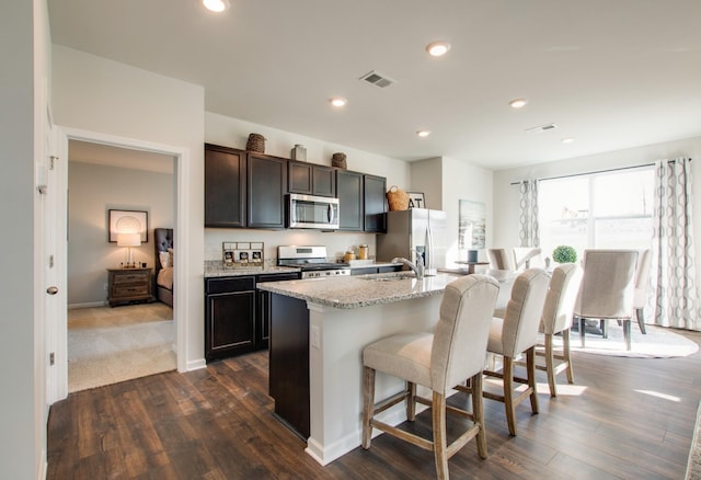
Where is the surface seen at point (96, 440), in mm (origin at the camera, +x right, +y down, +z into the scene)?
(-1528, 1205, 2012)

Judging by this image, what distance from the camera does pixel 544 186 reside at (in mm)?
6219

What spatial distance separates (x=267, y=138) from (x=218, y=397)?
311cm

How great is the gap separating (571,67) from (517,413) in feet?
9.15

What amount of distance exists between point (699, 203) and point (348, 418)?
580 cm

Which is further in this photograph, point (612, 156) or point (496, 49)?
point (612, 156)

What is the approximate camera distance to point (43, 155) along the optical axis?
1.82m

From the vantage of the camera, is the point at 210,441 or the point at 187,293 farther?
the point at 187,293

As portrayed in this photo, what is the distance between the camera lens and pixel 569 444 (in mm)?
1973

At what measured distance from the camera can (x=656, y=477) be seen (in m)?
1.69

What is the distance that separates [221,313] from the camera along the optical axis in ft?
10.9

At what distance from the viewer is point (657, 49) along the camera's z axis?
99.9 inches

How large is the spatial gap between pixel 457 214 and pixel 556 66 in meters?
3.40

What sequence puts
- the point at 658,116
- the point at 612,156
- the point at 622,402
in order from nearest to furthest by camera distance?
the point at 622,402
the point at 658,116
the point at 612,156

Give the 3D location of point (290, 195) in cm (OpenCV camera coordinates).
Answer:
(-74, -55, 412)

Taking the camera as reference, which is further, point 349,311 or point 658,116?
point 658,116

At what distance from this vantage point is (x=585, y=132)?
4.47 metres

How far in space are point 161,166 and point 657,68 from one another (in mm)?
7251

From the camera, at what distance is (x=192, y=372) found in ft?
10.1

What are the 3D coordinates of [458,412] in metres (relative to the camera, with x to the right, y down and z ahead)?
(0.62, 1.00, 1.93)

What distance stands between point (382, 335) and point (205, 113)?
3.28 meters

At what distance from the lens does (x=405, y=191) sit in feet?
20.4

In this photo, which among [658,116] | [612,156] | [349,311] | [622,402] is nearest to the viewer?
[349,311]
